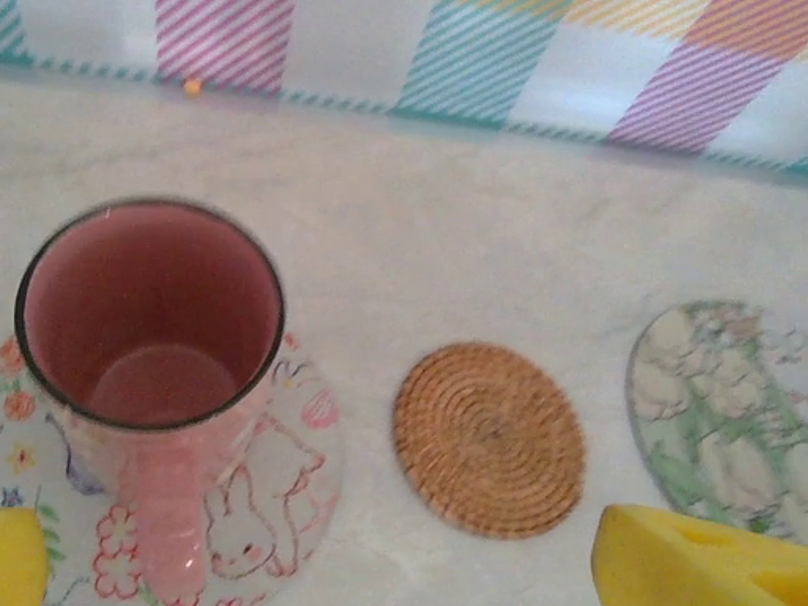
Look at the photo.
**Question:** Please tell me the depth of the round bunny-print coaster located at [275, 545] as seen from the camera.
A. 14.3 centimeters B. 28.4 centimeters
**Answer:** B. 28.4 centimeters

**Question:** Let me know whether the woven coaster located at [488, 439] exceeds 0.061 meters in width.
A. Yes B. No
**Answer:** A. Yes

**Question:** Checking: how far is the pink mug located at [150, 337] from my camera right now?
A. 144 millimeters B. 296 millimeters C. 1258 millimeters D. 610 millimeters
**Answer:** B. 296 millimeters

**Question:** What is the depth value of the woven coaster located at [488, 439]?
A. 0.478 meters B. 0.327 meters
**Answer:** B. 0.327 meters

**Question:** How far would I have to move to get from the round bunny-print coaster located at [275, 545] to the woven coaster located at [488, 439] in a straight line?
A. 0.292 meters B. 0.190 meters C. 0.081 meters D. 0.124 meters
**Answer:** D. 0.124 meters

